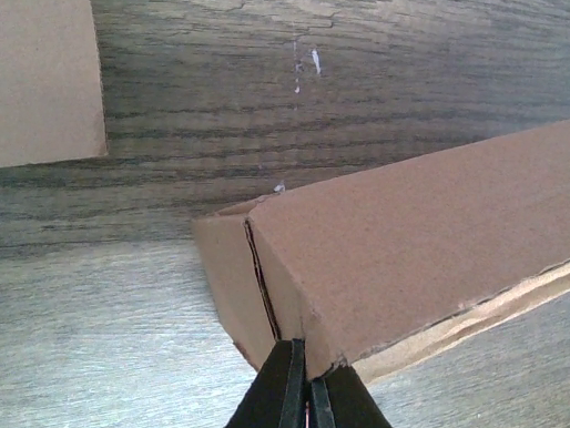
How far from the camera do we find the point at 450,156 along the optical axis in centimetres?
13.5

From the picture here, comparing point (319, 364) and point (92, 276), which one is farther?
point (92, 276)

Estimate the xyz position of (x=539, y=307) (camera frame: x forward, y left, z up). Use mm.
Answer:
(260, -157, -58)

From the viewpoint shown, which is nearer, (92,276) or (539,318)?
(92,276)

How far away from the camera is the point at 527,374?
258 mm

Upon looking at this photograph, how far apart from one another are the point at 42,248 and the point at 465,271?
154mm

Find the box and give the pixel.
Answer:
(444,225)

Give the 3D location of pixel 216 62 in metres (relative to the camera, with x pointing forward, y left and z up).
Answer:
(0.192, 0.030, 0.067)

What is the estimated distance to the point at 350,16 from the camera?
0.213 m

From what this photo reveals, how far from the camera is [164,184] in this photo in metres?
0.186

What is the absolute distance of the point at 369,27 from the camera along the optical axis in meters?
0.216

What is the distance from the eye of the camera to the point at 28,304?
0.559 feet

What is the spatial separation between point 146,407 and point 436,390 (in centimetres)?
15.1

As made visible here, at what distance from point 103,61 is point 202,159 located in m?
0.055

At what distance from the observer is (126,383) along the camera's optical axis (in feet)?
0.600

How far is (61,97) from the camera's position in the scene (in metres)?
0.147

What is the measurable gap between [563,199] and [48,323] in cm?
18.5

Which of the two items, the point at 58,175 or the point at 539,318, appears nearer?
the point at 58,175
